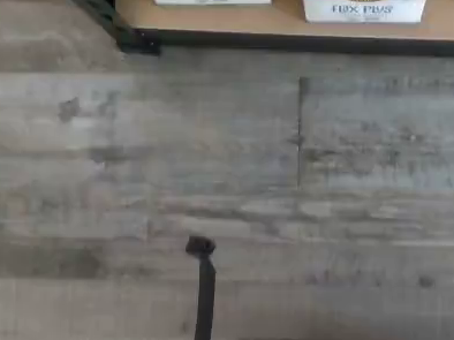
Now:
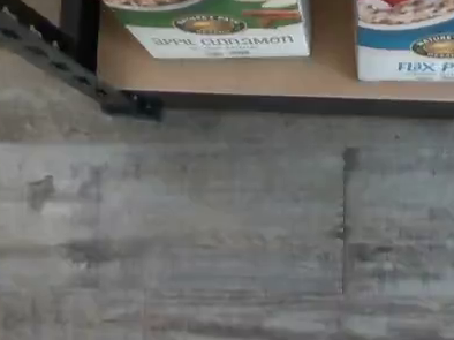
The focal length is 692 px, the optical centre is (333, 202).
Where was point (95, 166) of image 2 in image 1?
[110, 91]
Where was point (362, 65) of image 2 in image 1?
[307, 8]
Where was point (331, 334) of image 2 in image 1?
[289, 215]
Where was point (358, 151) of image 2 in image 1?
[310, 80]
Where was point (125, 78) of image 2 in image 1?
[135, 19]
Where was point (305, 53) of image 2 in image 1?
[268, 1]
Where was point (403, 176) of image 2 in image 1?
[343, 99]
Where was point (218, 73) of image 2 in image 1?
[204, 16]
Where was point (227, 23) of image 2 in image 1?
out of view
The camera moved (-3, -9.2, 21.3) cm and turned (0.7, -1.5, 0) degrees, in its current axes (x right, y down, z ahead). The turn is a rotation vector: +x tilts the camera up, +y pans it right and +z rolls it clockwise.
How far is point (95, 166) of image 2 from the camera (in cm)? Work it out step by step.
In image 1: (110, 91)
Lens distortion: small
With the camera's turn undone = (110, 91) rotated by (-0.7, 1.5, 0) degrees = (130, 101)
Parallax in y = 101 - 166 = -65 px
Pixels from centre = 101 - 202 = -101 px
Depth = (focal length * move down - pixels from centre * move ahead) / parallax = (692 * (-9.2) - (-101) * 21.3) / (-65) = (-6366.4 - (-2151.3)) / (-65) = -4215.1 / (-65) = 64.8 cm
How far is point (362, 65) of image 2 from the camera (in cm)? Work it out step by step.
In image 1: (307, 8)
Lens distortion: small
With the camera's turn undone = (307, 8) rotated by (-0.7, 1.5, 0) degrees = (325, 17)
Parallax in y = 17 - 65 = -48 px
Pixels from centre = 17 - 202 = -185 px
Depth = (focal length * move down - pixels from centre * move ahead) / parallax = (692 * (-9.2) - (-185) * 21.3) / (-48) = (-6366.4 - (-3940.5)) / (-48) = -2425.9 / (-48) = 50.5 cm
